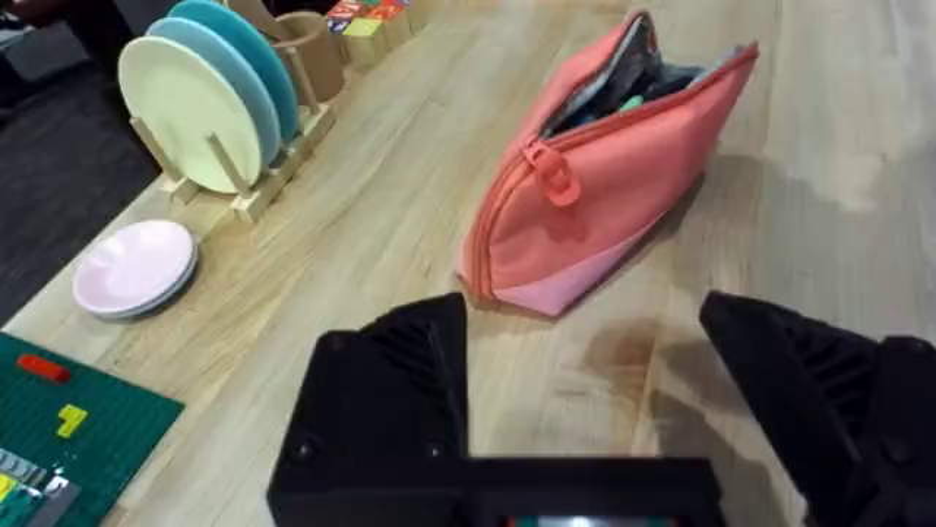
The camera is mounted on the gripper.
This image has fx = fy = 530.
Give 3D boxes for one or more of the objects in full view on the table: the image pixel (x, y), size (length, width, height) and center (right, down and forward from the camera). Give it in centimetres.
- pink zipper pouch: [619, 132], [21.2, 9.6, 9.6], [7.9, -6.0, 32.8] cm

